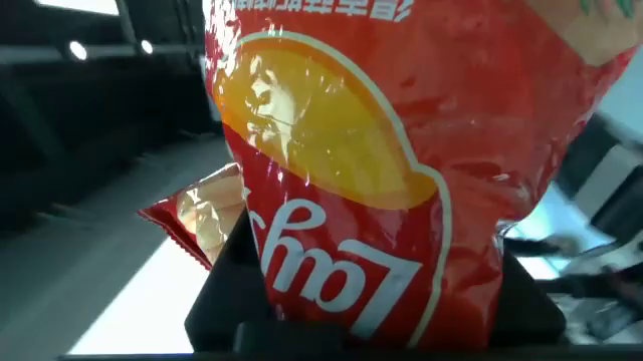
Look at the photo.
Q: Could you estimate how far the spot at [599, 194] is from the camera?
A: About 30.5 cm
